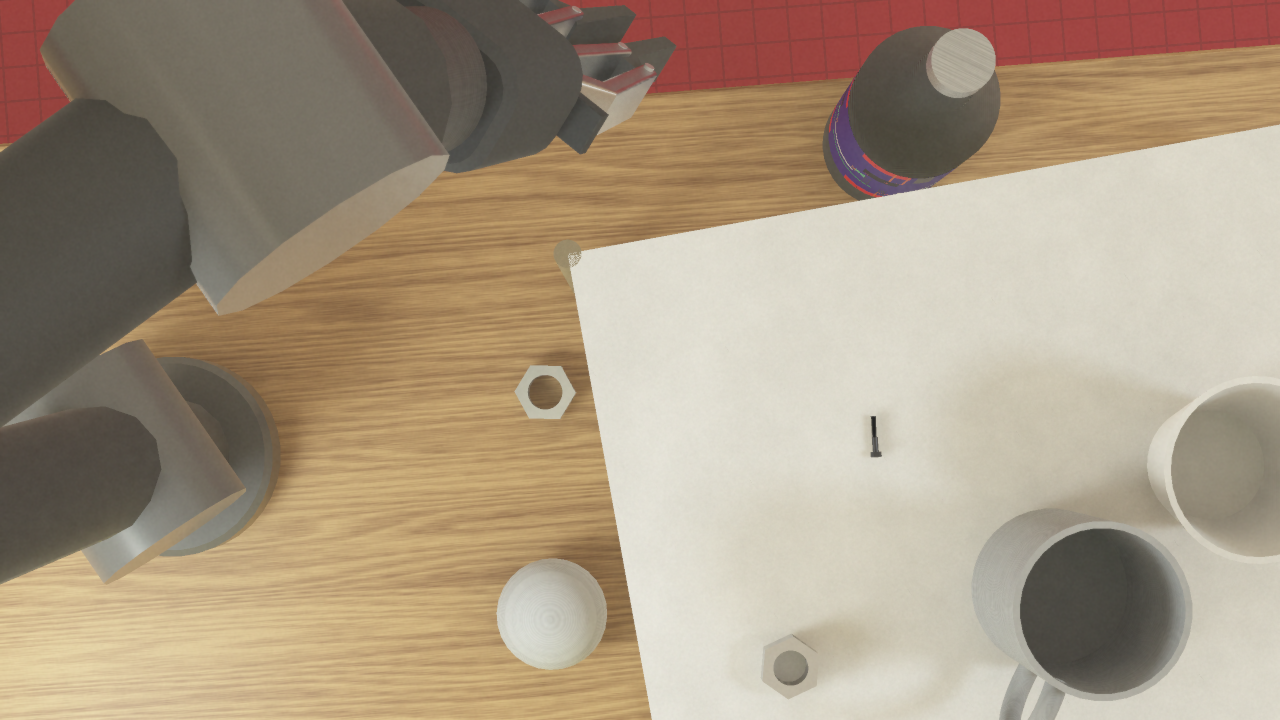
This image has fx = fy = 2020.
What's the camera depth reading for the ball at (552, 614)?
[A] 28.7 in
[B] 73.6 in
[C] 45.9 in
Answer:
C
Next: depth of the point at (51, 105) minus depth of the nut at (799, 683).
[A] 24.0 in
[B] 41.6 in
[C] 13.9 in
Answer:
B
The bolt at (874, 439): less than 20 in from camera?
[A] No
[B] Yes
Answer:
A
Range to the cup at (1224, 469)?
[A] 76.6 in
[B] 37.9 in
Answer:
B
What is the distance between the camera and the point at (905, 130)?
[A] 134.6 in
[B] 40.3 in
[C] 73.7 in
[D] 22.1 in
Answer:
B
